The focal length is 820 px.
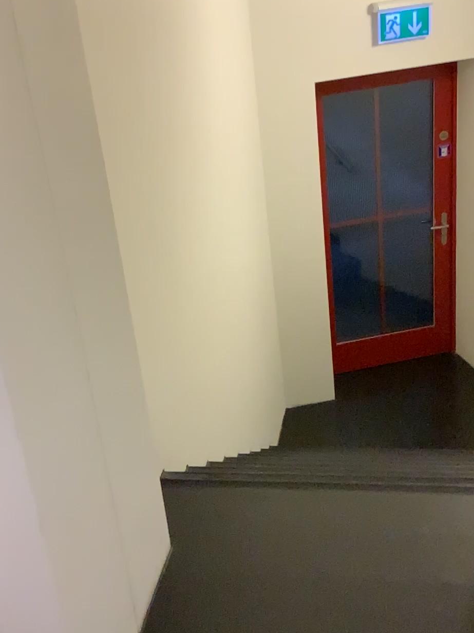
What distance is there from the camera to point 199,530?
2.11 meters

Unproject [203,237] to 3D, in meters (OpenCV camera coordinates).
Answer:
(-0.14, -0.32, 3.29)

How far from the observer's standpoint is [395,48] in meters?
4.69

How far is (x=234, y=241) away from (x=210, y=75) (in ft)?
2.74

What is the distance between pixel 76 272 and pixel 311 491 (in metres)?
1.04

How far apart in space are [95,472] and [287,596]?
1.91 feet

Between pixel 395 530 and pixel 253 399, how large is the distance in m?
2.18

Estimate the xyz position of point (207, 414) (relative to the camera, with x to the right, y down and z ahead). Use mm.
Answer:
(-115, 379, 3165)

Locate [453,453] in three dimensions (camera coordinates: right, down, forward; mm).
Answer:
(619, 390, 2349)

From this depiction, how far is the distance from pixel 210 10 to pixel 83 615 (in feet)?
9.18

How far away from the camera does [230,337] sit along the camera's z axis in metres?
3.83

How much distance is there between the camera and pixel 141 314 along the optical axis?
2444 millimetres

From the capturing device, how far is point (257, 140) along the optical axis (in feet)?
15.1

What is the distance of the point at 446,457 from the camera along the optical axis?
2262 mm

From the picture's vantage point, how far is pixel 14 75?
50.0 inches

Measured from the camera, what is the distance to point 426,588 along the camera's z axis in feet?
6.05

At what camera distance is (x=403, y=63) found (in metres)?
4.76
